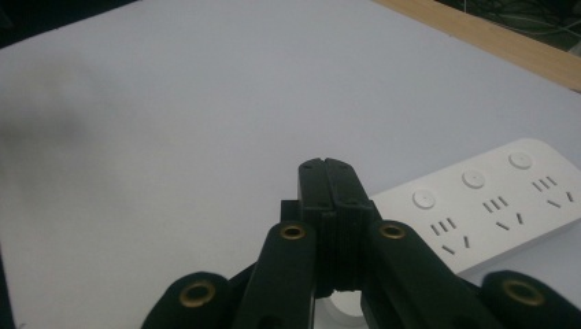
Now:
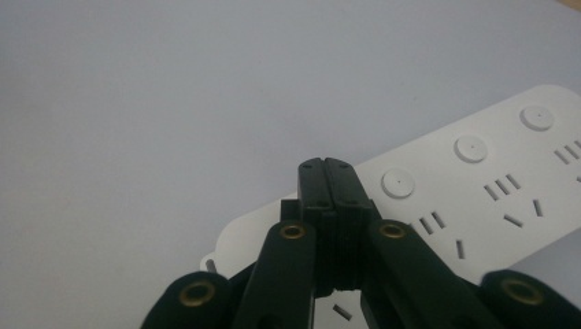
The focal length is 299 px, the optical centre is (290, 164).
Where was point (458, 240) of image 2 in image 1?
[465, 236]
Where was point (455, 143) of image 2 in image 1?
[463, 174]
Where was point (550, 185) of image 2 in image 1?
[528, 204]
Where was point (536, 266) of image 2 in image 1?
[526, 265]
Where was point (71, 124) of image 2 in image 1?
[188, 154]
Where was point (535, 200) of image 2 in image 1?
[518, 214]
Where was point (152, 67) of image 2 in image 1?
[242, 117]
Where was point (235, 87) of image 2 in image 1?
[302, 132]
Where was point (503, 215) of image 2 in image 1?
[496, 222]
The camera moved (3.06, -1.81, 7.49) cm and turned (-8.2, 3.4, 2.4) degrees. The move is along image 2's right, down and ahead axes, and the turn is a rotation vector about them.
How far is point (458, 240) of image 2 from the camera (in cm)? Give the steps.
Same point in image 1: (465, 236)
Lens distortion: small
Corrected for the turn = (465, 236) rotated by (8.2, -3.4, -2.4) degrees = (440, 184)
Parallax in y = 184 - 240 = -56 px
Pixels from centre = 184 - 164 = 20 px
Depth = (focal length * move down - pixels from centre * move ahead) / parallax = (299 * (-1.81) - 20 * 7.49) / (-56) = (-541.19 - 149.8) / (-56) = -690.99 / (-56) = 12.3 cm
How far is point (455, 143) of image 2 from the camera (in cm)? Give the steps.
Same point in image 1: (463, 174)
Lens distortion: small
Corrected for the turn = (463, 174) rotated by (8.2, -3.4, -2.4) degrees = (441, 125)
Parallax in y = 125 - 143 = -18 px
Pixels from centre = 125 - 164 = -39 px
Depth = (focal length * move down - pixels from centre * move ahead) / parallax = (299 * (-1.81) - (-39) * 7.49) / (-18) = (-541.19 - (-292.11)) / (-18) = -249.08 / (-18) = 13.8 cm
